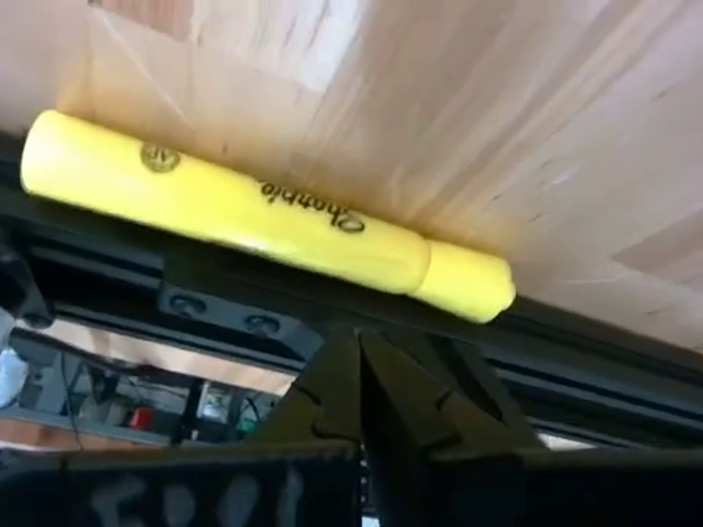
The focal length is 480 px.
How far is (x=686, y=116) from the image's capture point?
8.8 cm

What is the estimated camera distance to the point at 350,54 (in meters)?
0.082

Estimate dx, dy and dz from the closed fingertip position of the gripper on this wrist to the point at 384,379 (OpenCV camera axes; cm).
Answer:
(0.3, 0.0, -2.8)

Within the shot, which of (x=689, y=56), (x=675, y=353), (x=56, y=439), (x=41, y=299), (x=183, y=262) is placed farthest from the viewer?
(x=56, y=439)

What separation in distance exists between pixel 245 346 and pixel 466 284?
0.082m

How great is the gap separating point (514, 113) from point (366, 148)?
0.029 meters

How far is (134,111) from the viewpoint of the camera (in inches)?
3.82

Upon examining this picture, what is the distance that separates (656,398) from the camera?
0.164 m

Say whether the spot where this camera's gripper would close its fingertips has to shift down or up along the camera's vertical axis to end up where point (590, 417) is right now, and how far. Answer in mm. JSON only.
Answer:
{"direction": "down", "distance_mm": 47}

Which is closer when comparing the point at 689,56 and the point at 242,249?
the point at 689,56

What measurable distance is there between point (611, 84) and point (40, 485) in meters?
0.096

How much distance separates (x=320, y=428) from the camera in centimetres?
6.3

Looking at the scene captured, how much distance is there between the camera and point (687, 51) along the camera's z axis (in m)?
0.077

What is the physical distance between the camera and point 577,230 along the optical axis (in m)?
0.120

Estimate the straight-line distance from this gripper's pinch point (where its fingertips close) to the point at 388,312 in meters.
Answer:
0.019

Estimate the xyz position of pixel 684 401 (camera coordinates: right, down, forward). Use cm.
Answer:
(11.3, 4.7, 16.7)

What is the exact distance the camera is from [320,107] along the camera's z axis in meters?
0.093

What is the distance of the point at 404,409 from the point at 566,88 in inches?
2.41

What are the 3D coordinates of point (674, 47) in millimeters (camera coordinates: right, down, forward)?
(50, -34, 77)

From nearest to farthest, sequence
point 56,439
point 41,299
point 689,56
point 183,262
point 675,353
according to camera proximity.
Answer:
point 689,56 → point 183,262 → point 41,299 → point 675,353 → point 56,439

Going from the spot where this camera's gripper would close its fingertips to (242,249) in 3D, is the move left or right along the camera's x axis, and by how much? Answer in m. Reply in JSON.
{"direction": "left", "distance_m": 0.028}

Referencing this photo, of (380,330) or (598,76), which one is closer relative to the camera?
(598,76)

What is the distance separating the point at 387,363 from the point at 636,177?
0.216 ft

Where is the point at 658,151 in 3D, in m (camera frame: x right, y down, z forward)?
(0.059, -0.022, 0.096)

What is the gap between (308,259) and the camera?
0.112 meters

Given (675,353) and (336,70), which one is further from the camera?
(675,353)
